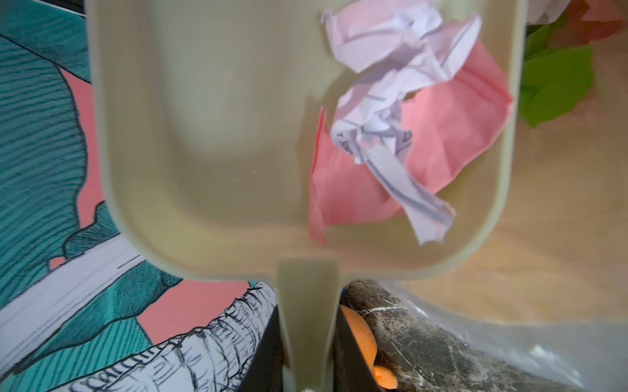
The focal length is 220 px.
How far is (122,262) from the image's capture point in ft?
0.880

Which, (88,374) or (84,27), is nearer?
(88,374)

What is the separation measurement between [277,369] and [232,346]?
343 mm

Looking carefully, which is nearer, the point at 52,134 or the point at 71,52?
the point at 52,134

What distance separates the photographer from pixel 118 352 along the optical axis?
0.821 ft

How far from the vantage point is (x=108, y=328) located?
248mm

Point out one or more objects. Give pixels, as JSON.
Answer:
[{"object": "pink scrap", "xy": [442, 142]}, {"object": "pale green dustpan", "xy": [210, 136]}, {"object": "white scrap", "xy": [383, 85]}, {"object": "green scrap", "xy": [557, 81]}]

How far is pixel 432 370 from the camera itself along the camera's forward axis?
0.354 metres

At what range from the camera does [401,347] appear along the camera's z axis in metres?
0.384

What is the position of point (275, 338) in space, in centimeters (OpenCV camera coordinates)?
(-1.1, 4.7, 7.5)

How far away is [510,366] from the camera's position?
28.4 centimetres

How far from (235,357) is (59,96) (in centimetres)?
40.0

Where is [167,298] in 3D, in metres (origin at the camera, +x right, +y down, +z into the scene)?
(-0.186, 0.135, 0.294)

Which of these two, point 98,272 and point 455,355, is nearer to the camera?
point 98,272

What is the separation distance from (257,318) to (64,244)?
27.3 centimetres

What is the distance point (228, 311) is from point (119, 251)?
17.1cm

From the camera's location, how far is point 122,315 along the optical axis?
0.259m

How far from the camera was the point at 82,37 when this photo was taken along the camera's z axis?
0.939 feet
